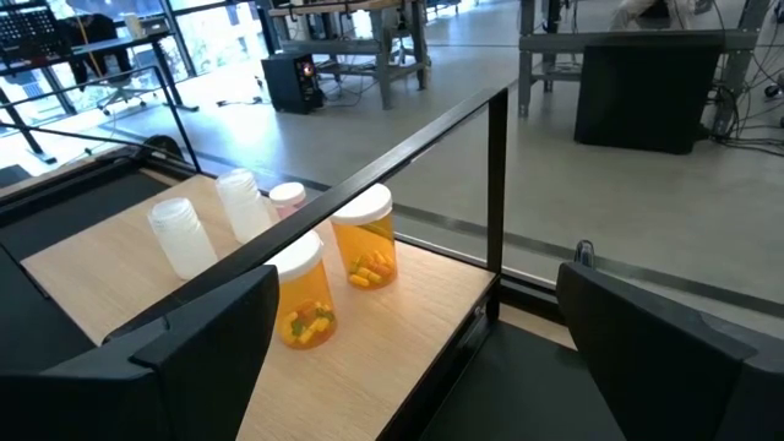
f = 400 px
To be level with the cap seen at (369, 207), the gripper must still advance 151 millimetres.
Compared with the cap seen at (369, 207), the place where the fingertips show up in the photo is lower.
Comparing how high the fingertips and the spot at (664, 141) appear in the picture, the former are lower.
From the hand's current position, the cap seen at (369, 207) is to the left.
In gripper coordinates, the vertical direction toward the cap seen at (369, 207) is down.
